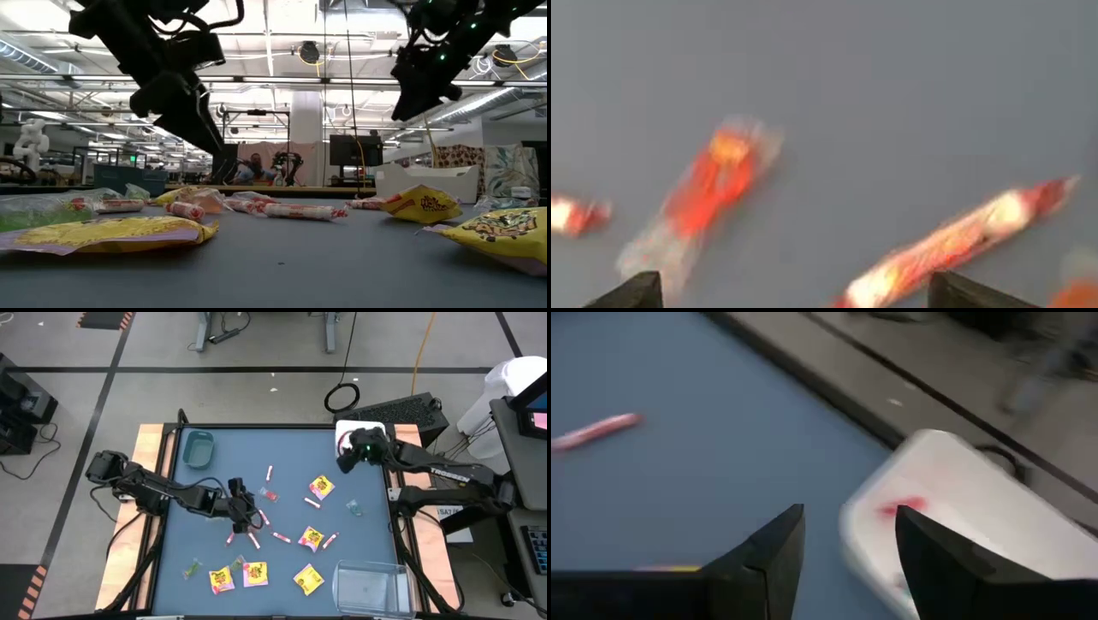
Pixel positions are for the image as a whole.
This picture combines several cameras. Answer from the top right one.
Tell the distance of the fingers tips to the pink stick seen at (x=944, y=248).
7.8 cm

